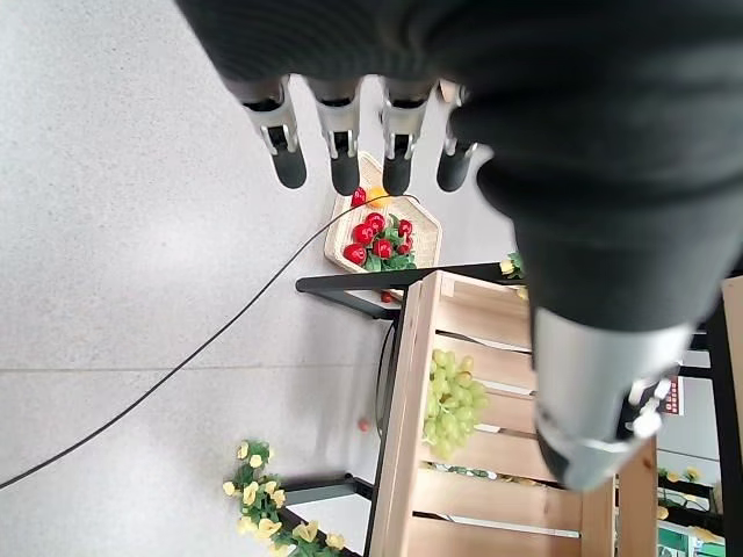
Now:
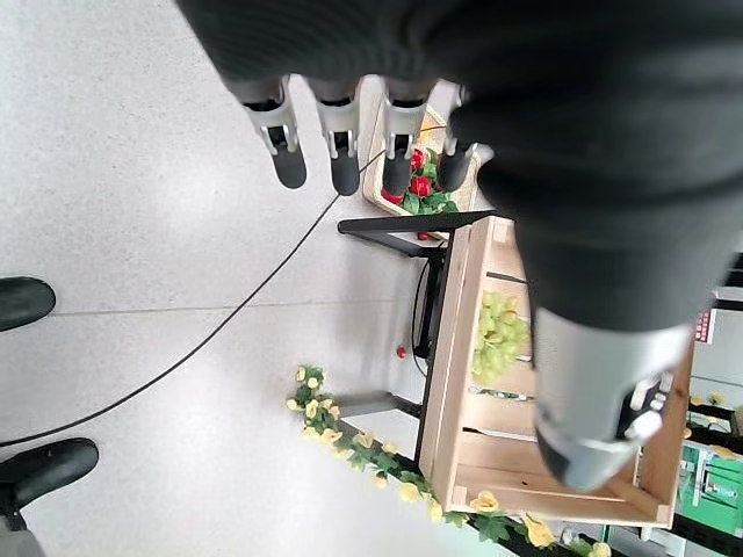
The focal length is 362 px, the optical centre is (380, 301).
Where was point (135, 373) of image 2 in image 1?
[36, 444]
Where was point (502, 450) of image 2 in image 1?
[463, 539]
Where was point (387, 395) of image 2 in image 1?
[345, 476]
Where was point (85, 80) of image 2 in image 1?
[33, 129]
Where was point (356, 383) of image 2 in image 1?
[310, 462]
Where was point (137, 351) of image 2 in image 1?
[43, 417]
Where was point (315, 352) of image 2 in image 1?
[262, 423]
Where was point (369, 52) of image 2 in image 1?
on the gripper
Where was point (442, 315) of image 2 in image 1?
[396, 376]
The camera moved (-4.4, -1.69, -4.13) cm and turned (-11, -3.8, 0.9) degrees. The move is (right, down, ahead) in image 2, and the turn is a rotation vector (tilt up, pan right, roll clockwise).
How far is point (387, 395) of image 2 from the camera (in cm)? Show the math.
Same point in image 1: (345, 476)
Lens distortion: small
Without the rotation = (345, 476) rotated by (11, 3.8, -0.9) degrees = (373, 396)
Parallax in x = 373 − 387 = -14 px
Pixels from centre = 373 − 380 = -7 px
Depth = (focal length × move right − pixels from centre × move ahead) / parallax = (362 × (-4.4) − (-7) × (-4.13)) / (-14) = (-1592.8 − 28.91) / (-14) = -1621.71 / (-14) = 115.8 cm
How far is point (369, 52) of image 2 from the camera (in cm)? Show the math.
Same point in image 1: it moves with the camera, so can't triangulate
Depth ≈ 6.7 cm
